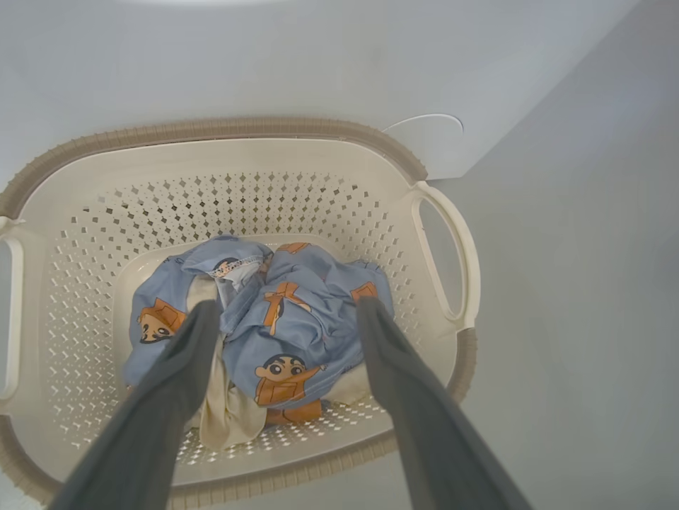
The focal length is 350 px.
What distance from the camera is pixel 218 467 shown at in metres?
0.197

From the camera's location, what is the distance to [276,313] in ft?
0.781

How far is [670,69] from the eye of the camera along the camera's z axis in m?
0.656

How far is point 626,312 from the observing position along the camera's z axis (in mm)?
436

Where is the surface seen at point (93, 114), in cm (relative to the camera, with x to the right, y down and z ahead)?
(-15.2, -8.7, 19.8)

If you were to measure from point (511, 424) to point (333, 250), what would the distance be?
0.235 m

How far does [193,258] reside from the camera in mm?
275

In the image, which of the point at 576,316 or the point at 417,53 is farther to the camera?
the point at 576,316

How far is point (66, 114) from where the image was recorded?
0.192 m

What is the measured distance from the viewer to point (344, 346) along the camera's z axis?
262mm

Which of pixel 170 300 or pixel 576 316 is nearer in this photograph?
pixel 170 300

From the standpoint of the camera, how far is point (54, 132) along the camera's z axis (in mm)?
201

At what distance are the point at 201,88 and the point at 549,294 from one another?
406 mm

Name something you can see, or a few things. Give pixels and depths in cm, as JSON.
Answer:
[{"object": "cream basket", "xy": [77, 282], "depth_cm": 23.4}]

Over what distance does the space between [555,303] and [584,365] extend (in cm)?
6.8

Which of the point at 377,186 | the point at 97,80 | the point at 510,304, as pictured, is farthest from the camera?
the point at 510,304

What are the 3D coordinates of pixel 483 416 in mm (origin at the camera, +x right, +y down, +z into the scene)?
(134, 152, 351)
